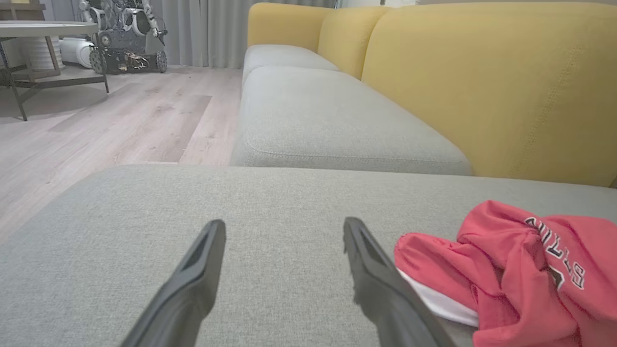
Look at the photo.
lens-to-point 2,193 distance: 0.910 metres
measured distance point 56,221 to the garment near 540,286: 0.458 metres
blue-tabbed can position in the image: no blue-tabbed can in view
